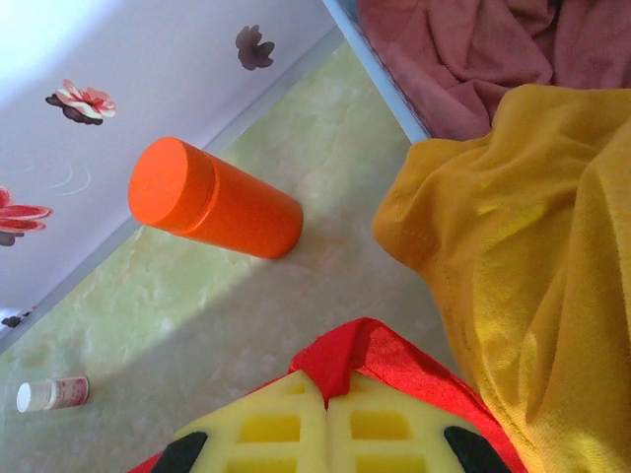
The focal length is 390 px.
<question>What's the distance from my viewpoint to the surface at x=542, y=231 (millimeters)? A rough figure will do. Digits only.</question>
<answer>115</answer>
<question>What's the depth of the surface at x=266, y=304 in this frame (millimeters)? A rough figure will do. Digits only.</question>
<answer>287</answer>
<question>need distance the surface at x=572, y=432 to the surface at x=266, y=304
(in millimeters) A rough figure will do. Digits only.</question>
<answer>223</answer>
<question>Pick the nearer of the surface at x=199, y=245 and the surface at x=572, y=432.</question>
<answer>surface at x=572, y=432</answer>
